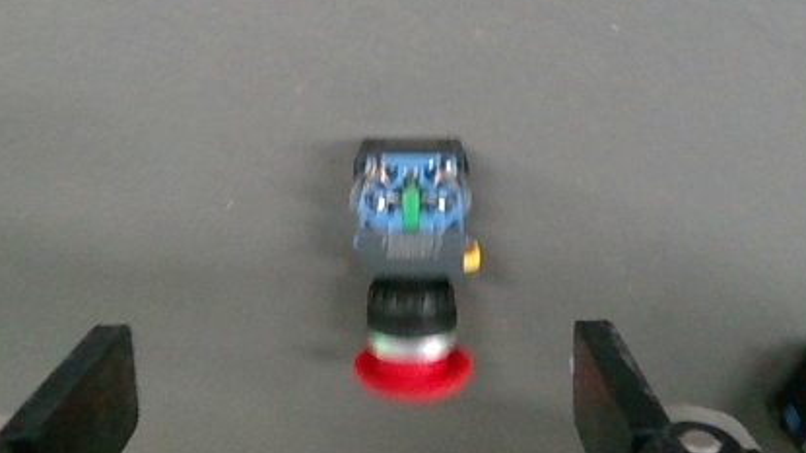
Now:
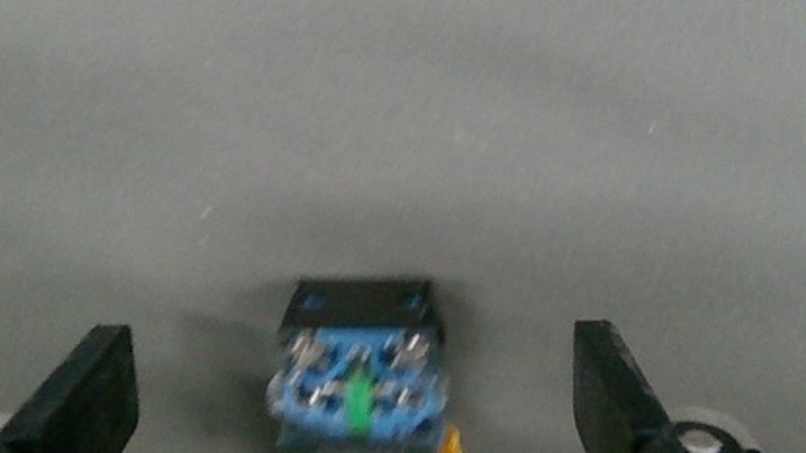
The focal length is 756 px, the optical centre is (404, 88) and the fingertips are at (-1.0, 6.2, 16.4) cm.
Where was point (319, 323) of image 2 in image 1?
[381, 150]
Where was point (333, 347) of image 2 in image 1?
[392, 167]
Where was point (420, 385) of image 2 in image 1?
[453, 194]
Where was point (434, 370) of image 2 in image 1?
[462, 187]
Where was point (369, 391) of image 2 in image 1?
[418, 198]
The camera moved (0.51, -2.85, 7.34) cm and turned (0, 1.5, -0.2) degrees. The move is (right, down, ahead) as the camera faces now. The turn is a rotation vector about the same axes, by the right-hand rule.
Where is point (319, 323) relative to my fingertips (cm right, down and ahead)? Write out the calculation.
Same point in image 1: (381, 150)
Lens distortion: small
Corrected for the turn = (381, 150) rotated by (0, -1.5, 0.2) degrees = (361, 150)
Parallax in y = 150 - 323 = -173 px
Pixels from centre = 150 - 88 = 62 px
Depth = (focal length * move down - pixels from centre * move ahead) / parallax = (756 * (-2.85) - 62 * 7.34) / (-173) = (-2154.6 - 455.08) / (-173) = -2609.68 / (-173) = 15.1 cm
Right of the camera = (x - centre x) * depth / focal length = (319 - 404) * 15.1 / 756 = -1.7 cm
Down from the camera = (y - centre y) * depth / focal length = (323 - 88) * 15.1 / 756 = 4.7 cm
Offset = (right, down, depth) - fingertips = (-1.7, 4.7, 15.1) - (-1.0, 6.2, 16.4) = (-0.7, -1.5, -1.3) cm
Between the fingers? maybe
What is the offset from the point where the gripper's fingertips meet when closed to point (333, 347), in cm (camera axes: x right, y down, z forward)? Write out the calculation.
Same point in image 1: (392, 167)
Lens distortion: small
Corrected for the turn = (392, 167) rotated by (0, -1.5, 0.2) degrees = (372, 167)
Parallax in y = 167 - 347 = -180 px
Pixels from centre = 167 - 88 = 79 px
Depth = (focal length * move down - pixels from centre * move ahead) / parallax = (756 * (-2.85) - 79 * 7.34) / (-180) = (-2154.6 - 579.86) / (-180) = -2734.46 / (-180) = 15.2 cm
Right of the camera = (x - centre x) * depth / focal length = (333 - 404) * 15.2 / 756 = -1.4 cm
Down from the camera = (y - centre y) * depth / focal length = (347 - 88) * 15.2 / 756 = 5.2 cm
Offset = (right, down, depth) - fingertips = (-1.4, 5.2, 15.2) - (-1.0, 6.2, 16.4) = (-0.4, -1.0, -1.2) cm
Between the fingers? maybe
